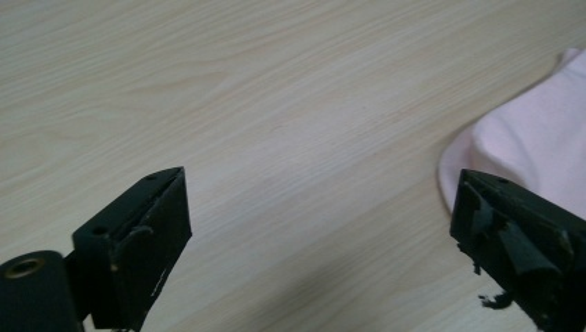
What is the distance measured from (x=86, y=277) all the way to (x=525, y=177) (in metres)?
0.195

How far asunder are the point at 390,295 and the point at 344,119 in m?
0.105

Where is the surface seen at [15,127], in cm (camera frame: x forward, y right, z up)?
(19.7, -18.3, 2.5)

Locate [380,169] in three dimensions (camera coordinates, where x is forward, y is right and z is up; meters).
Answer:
(0.176, 0.051, -0.002)

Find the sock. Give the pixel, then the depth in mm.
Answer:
[532, 147], 171 mm

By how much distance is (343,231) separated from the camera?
160mm

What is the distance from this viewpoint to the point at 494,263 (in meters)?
0.078

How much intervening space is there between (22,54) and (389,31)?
27.9 cm

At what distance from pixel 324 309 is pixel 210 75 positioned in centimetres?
16.6

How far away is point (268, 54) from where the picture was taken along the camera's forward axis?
220mm

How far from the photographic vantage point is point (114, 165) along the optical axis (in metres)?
0.182

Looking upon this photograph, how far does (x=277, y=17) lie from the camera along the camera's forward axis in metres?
0.238

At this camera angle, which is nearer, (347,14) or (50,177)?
(50,177)

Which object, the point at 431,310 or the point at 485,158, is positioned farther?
the point at 485,158

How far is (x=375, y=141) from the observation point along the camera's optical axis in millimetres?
184

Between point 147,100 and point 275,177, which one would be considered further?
point 147,100

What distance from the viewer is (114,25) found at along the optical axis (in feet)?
0.781

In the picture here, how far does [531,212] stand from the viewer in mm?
67
